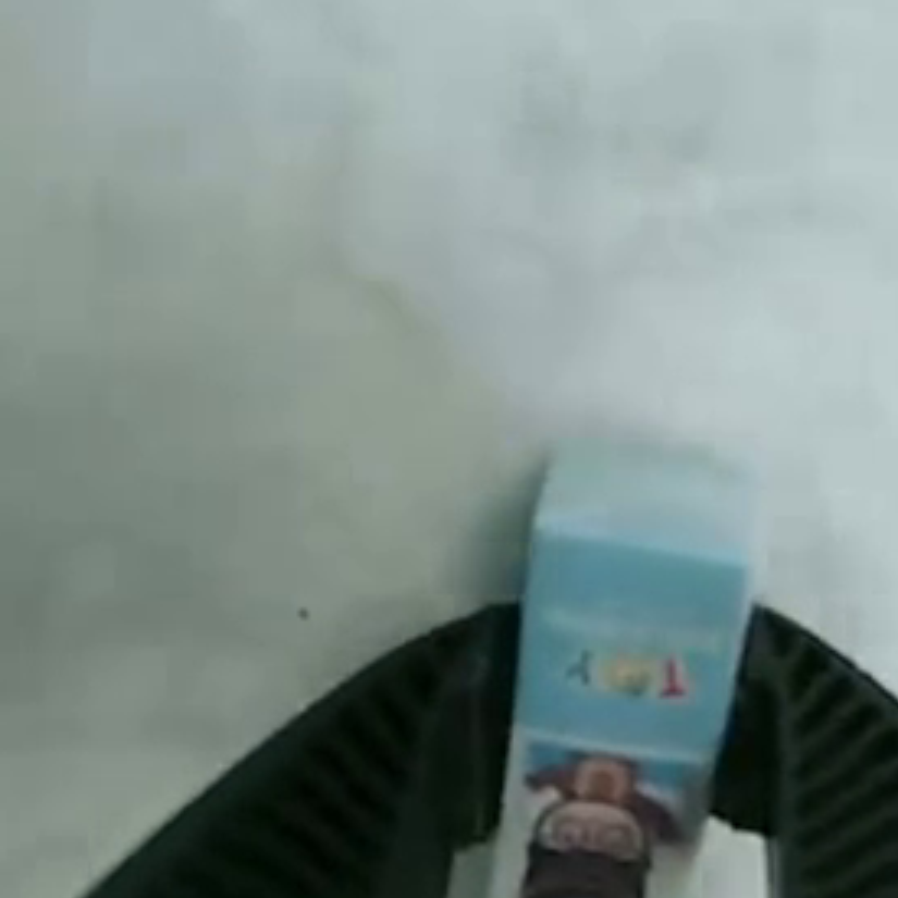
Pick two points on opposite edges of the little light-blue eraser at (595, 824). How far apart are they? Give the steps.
True span ≈ 1.7 cm
Endpoints: (505, 812), (696, 839)
Span in pixels = sqrt((696 - 505)^2 + (839 - 812)^2) = 193 px
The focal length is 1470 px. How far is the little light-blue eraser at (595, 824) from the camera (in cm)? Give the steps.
Distance = focal length * true span / span in pixels = 1470 * 1.7 / 193 = 12.9 cm
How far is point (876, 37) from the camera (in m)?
0.127
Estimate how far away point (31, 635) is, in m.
0.145
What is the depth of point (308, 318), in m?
0.135
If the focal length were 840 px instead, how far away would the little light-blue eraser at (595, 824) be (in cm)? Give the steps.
Distance = focal length * true span / span in pixels = 840 * 1.7 / 193 = 7.4 cm
